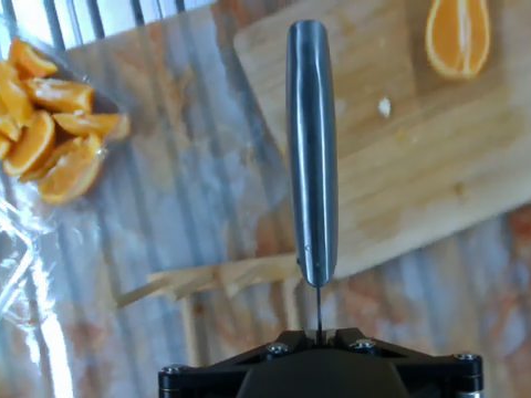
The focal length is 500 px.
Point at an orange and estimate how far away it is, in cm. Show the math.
Position in the image: (459, 21)
Edge pixels: (426, 39), (490, 39)
Apparent size = 490 − 426 = 64 px
Real size ≈ 5.1 cm
Depth = focal length × real size / apparent size = 500 × 5.1 / 64 = 39.8 cm
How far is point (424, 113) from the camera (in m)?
0.433
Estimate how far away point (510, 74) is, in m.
0.430
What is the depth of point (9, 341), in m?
0.469
